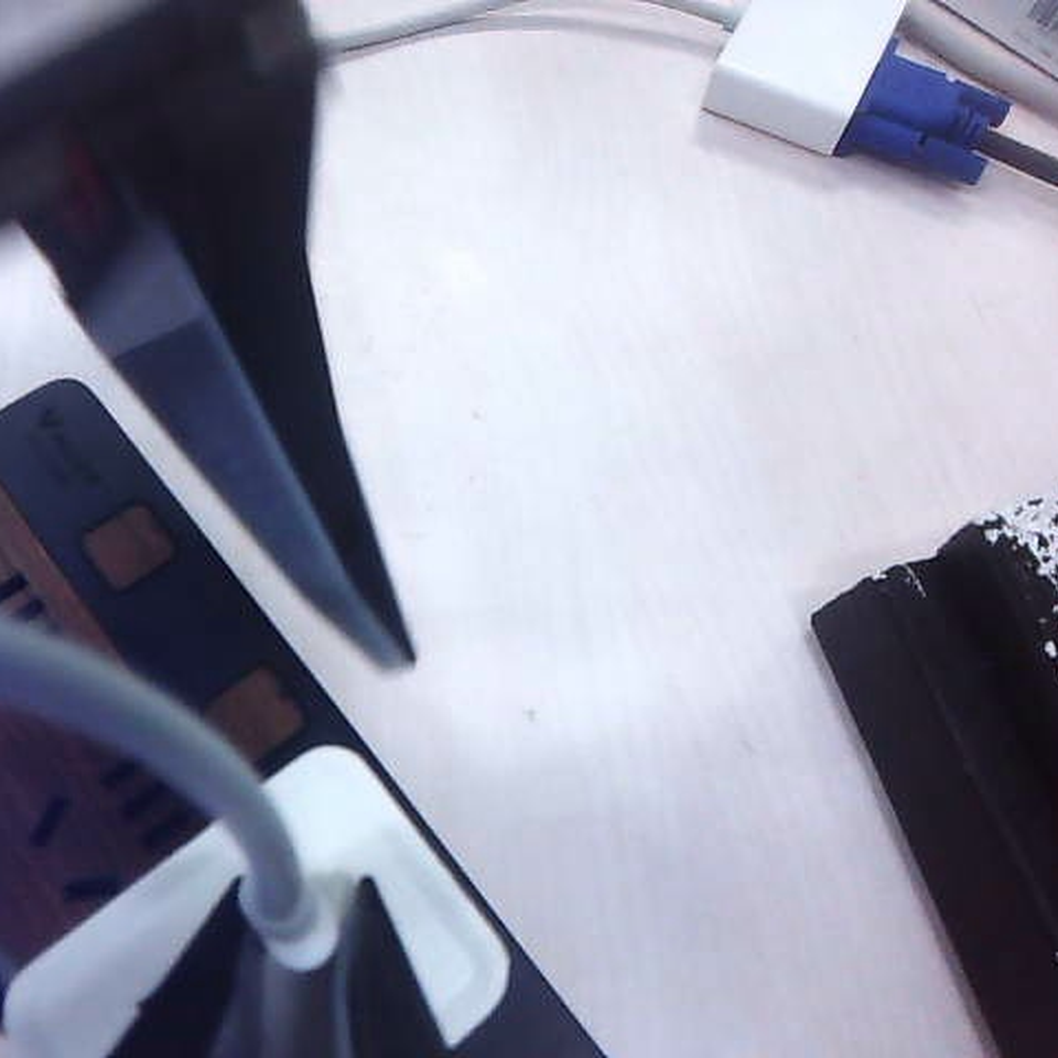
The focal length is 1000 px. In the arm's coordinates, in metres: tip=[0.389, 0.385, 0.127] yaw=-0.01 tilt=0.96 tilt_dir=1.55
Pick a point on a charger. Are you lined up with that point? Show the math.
Charger: pixel (340, 904)
Going straight down, the gripper lands at: (300, 915)
Gap right in the image ≈ 0.004 m
Gap up in the image ≈ 0.000 m
Image right, in the arm's axes = (cos(yaw), sin(yaw)) = (cos(-0.01), sin(-0.01)) = (1.000, -0.010)
Image up, in the arm's axes = (-sin(yaw), cos(yaw)) = (0.010, 1.000)
Move = gap right × image right + gap up × image up = 0.004 × (1.000, -0.010) + 0.000 × (0.010, 1.000) = (0.004, 0.000) m
Goal = tip + move = (0.389, 0.385) + (0.004, 0.000) = (0.393, 0.385) m
Length of the move = √(0.004² + 0.000²) = 0.004 m
Lined up (within 0.02 m)? 0.004 < 0.02, so yes
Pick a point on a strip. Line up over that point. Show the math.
Strip: pixel (7, 759)
Going straight down, the gripper lands at: (300, 915)
Gap right in the image ≈ -0.054 m
Gap up in the image ≈ 0.024 m
Image right, in the arm's axes = (cos(yaw), sin(yaw)) = (cos(-0.01), sin(-0.01)) = (1.000, -0.010)
Image up, in the arm's axes = (-sin(yaw), cos(yaw)) = (0.010, 1.000)
Move = gap right × image right + gap up × image up = -0.054 × (1.000, -0.010) + 0.024 × (0.010, 1.000) = (-0.054, 0.025) m
Goal = tip + move = (0.389, 0.385) + (-0.054, 0.025) = (0.335, 0.410) m
Length of the move = √((-0.054)² + 0.025²) = 0.060 m
Lined up to begin with (within 0.02 m)? 0.060 ≥ 0.02, so no
